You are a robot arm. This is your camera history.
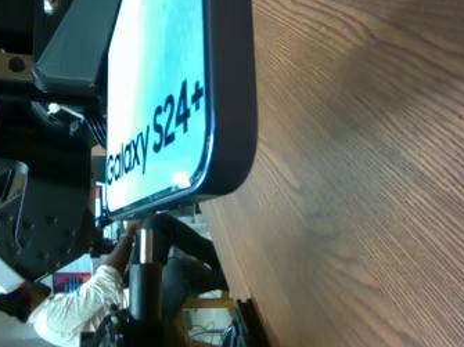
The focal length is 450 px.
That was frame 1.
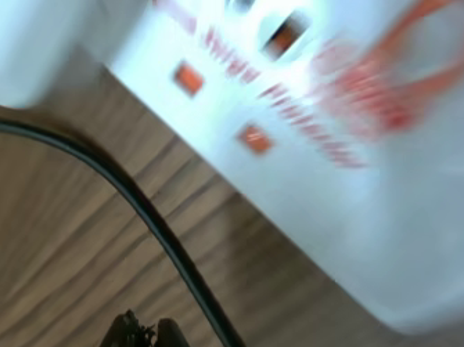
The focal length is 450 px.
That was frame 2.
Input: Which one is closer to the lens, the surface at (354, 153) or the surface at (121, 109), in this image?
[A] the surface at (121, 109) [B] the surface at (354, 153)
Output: B
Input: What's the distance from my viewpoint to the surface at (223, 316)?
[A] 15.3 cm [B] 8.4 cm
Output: A
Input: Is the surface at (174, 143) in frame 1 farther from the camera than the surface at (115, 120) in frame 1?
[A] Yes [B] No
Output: B
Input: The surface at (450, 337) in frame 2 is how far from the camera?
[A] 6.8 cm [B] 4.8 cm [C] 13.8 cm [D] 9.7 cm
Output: C
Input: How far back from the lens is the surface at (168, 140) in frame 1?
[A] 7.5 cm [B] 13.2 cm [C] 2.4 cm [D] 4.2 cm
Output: A
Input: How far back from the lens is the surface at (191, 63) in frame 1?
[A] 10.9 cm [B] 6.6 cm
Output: B
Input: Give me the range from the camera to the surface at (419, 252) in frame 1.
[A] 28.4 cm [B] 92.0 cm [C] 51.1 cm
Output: A
